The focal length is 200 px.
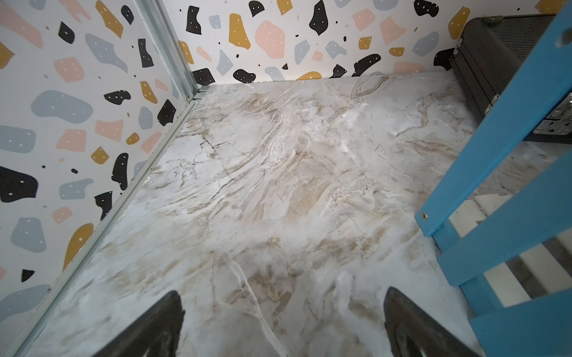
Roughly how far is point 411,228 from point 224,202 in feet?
0.615

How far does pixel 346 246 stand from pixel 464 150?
0.344 feet

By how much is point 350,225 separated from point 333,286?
0.179 feet

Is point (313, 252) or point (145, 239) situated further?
point (145, 239)

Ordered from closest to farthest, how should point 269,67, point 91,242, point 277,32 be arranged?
point 91,242 < point 277,32 < point 269,67

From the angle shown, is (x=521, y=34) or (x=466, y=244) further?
(x=521, y=34)

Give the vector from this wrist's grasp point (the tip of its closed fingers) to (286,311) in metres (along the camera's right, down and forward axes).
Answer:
(0.003, 0.041, 0.058)

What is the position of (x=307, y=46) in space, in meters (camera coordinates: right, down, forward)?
(0.047, -0.247, 0.382)

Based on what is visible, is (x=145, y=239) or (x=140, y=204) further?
(x=140, y=204)

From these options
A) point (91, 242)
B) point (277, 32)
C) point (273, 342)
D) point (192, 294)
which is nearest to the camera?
point (273, 342)

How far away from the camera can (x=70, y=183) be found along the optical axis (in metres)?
0.254

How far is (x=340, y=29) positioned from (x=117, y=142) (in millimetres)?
413

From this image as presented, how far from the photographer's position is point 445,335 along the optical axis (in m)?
0.066

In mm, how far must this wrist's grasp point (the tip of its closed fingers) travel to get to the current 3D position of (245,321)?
80

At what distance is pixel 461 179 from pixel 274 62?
384 mm

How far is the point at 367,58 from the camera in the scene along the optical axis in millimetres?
381

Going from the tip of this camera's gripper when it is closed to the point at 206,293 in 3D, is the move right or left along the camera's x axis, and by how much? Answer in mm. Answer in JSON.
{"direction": "left", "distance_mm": 64}

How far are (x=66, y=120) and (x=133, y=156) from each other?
0.317ft

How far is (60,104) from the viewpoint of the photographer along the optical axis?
0.244 m

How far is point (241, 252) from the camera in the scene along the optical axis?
18.7 cm

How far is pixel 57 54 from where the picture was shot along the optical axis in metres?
0.241

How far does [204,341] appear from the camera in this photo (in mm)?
149

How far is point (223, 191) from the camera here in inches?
9.26

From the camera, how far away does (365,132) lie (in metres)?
0.269

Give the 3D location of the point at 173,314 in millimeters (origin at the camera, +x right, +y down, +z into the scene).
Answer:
(-44, 49, 81)

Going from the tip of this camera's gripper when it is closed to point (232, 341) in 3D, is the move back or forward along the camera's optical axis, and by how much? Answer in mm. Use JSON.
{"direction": "forward", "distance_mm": 51}

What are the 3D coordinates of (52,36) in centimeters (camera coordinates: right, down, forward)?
(-27.2, -16.5, 23.6)
